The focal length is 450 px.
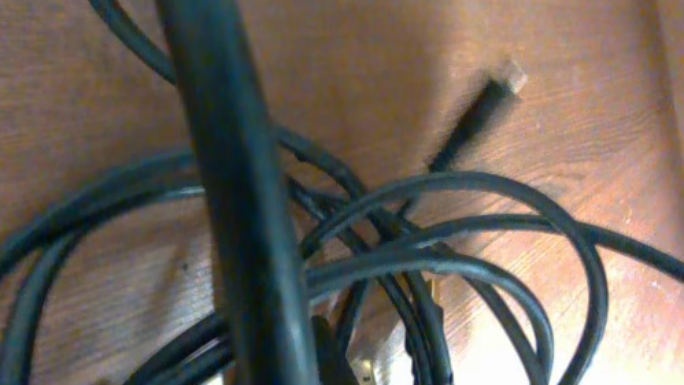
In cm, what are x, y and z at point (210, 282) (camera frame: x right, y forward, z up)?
(-4.0, 13.2, -2.7)

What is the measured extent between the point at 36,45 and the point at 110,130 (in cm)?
2.6

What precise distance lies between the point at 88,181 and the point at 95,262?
0.82 inches

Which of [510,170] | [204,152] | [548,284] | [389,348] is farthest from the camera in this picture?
[548,284]

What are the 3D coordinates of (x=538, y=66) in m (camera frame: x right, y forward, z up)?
(0.133, 0.311, 0.086)

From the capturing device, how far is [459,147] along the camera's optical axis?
230 millimetres

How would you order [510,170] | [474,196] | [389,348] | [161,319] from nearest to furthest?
[161,319] < [389,348] < [474,196] < [510,170]

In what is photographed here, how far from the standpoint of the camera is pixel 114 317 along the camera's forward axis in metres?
0.112

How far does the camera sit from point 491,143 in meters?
0.258

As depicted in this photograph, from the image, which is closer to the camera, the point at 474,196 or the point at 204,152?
the point at 204,152

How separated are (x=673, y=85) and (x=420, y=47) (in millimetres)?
543

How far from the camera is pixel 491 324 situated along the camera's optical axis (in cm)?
24.1

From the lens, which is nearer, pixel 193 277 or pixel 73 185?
pixel 73 185

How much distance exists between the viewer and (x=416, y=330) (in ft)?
0.524

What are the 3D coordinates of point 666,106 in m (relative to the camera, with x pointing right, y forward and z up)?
(0.397, 0.572, 0.106)

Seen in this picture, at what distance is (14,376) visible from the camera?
9.1 cm

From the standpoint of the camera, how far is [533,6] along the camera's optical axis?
316mm

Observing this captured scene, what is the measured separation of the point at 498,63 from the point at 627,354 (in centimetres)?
28.1

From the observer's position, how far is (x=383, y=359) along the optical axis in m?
0.182

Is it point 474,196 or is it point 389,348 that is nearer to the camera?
point 389,348

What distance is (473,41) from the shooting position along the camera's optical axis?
0.253 meters

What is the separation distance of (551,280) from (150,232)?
0.860 feet

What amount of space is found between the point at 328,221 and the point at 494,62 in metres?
0.177
